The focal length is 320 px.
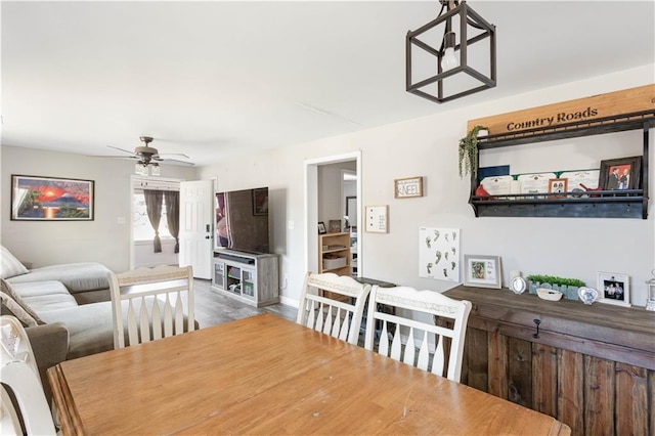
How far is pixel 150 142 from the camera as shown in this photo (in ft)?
13.9

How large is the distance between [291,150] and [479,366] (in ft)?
11.6

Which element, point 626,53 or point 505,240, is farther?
point 505,240

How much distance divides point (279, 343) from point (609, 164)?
2.46 meters

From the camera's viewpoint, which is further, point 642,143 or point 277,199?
point 277,199

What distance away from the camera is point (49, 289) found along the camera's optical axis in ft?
11.4

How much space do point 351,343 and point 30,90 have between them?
123 inches

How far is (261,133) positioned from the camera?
395 cm

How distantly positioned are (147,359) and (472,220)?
8.60ft

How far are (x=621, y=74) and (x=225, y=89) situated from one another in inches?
112

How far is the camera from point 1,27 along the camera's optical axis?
1698 millimetres

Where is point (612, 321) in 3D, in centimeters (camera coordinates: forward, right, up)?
(181, 160, -58)

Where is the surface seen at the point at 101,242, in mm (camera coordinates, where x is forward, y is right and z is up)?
(5480, -3834, -409)

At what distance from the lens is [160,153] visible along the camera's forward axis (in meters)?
5.04

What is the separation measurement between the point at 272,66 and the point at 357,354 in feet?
6.06

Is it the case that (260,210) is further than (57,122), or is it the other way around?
(260,210)

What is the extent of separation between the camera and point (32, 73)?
7.35 feet

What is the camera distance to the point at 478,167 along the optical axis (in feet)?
9.15

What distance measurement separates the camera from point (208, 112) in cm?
309

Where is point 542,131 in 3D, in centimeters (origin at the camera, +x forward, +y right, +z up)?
(243, 162, 65)

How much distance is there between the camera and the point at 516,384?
2.02m

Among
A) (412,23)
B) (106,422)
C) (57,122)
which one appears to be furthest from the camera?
(57,122)

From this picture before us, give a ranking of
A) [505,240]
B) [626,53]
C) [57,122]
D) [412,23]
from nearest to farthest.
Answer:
[412,23], [626,53], [505,240], [57,122]
